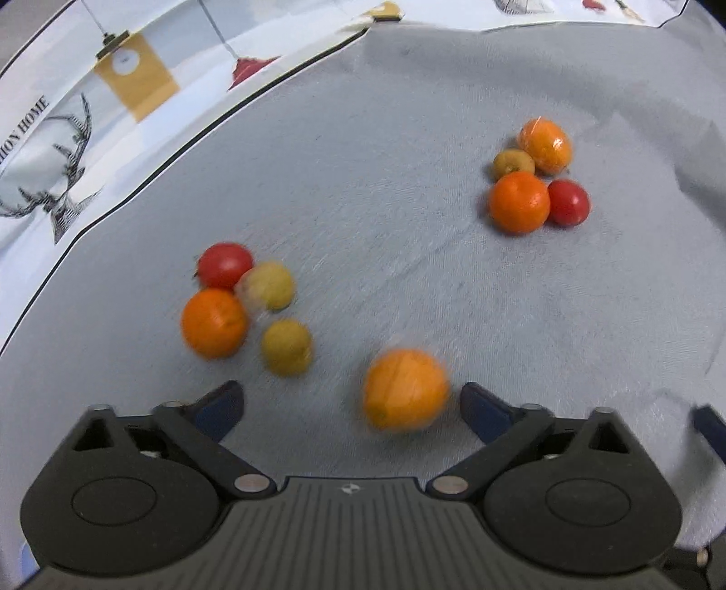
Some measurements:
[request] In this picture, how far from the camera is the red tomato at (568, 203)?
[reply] 16.0 cm
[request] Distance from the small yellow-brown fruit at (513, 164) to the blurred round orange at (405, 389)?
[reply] 14.7 cm
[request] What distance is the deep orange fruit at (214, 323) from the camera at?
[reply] 15.8 cm
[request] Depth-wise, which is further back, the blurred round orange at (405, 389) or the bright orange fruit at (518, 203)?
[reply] The bright orange fruit
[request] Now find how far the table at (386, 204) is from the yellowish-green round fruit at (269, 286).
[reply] 8.1 cm
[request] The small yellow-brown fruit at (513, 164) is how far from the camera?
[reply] 17.5 cm
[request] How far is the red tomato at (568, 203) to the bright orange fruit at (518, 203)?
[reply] 3.6 cm
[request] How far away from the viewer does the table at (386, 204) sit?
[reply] 18.9 cm
